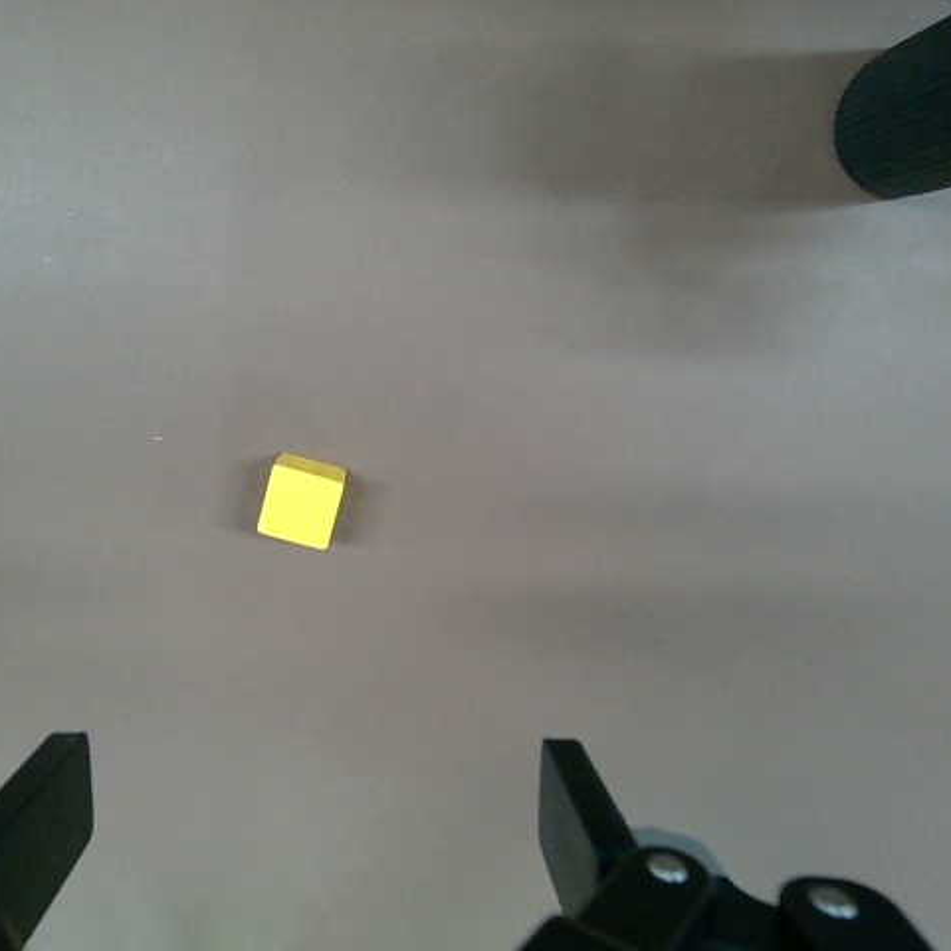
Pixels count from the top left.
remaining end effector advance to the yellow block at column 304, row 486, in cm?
Approximately 35.5 centimeters.

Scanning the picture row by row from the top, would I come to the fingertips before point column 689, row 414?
No.

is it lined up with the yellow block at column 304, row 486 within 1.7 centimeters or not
No.

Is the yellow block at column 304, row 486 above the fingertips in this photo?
Yes.

